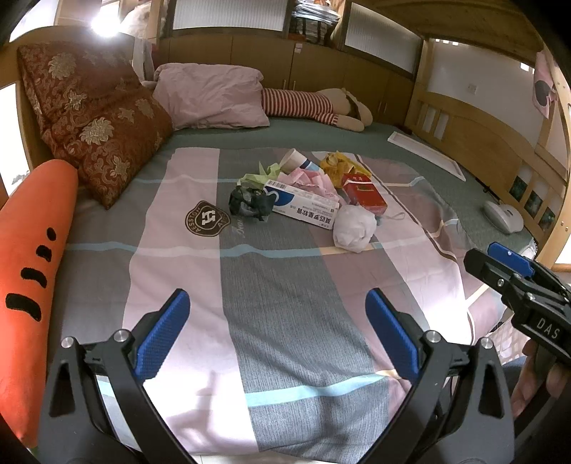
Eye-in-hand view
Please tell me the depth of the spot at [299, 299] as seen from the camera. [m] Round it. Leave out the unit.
0.26

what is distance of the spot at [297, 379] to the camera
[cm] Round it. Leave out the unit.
18

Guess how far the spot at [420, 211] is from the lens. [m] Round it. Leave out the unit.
0.47

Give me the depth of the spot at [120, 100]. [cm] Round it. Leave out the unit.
36

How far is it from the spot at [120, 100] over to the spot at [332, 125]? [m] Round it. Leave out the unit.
0.93

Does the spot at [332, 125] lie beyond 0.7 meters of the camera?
Yes.

